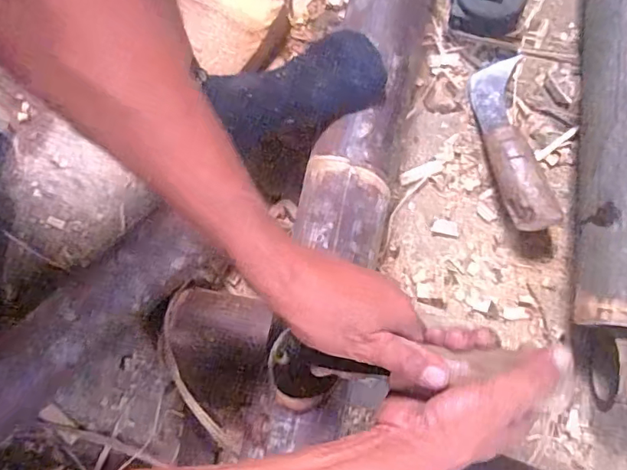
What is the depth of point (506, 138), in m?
0.523
